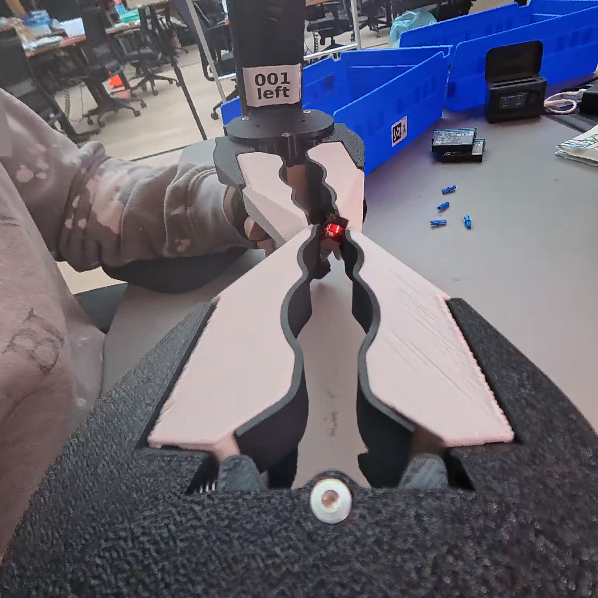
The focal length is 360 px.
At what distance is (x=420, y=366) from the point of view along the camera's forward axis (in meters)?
0.08

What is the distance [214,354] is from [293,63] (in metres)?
0.22

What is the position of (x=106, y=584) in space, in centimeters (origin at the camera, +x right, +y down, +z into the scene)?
(-2.3, 3.4, 5.0)

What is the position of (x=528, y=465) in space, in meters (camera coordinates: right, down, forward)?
(0.038, 0.027, 0.059)

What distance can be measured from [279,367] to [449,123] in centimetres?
59.2

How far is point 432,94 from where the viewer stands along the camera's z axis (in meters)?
0.50

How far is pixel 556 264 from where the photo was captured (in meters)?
0.28

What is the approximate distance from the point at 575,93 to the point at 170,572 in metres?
0.69

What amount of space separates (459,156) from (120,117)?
4.89m

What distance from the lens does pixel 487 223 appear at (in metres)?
0.34

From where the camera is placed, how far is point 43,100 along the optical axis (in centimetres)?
313.7

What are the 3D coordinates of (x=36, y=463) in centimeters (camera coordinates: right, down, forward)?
(-14.6, 9.1, 23.3)

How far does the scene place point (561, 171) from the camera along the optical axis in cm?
37.1

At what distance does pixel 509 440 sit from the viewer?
6.3 cm

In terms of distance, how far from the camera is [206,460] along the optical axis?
6.5 centimetres

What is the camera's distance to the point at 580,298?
253 mm
